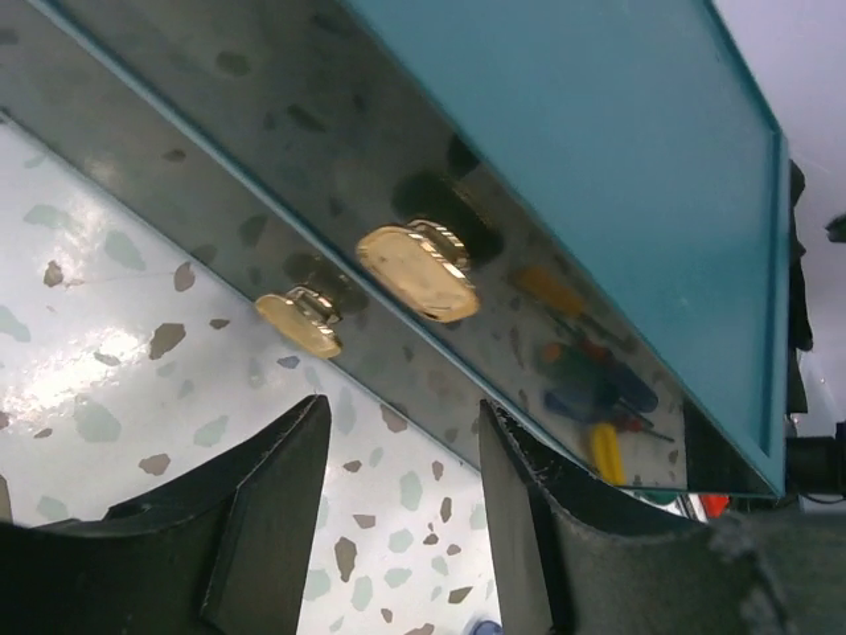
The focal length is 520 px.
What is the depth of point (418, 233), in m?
0.143
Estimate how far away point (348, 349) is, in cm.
24.5
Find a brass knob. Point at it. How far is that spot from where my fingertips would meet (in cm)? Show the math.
Where the fingertips would meet: at (402, 407), depth ≈ 14.8 cm
Brass knob: at (300, 314), depth ≈ 20.5 cm
Forward = object depth - fingertip depth = 20.5 - 14.8 = 5.7 cm
Right of the fingertips ≈ -4.4 cm
Down from the fingertips ≈ -2.7 cm
Straight-line distance = √(forward² + right² + down²) = √(5.7² + (-4.4)² + (-2.7)²) = 7.7 cm
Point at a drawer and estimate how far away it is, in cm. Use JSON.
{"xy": [569, 283], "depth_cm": 15.0}
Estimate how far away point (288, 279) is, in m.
0.211
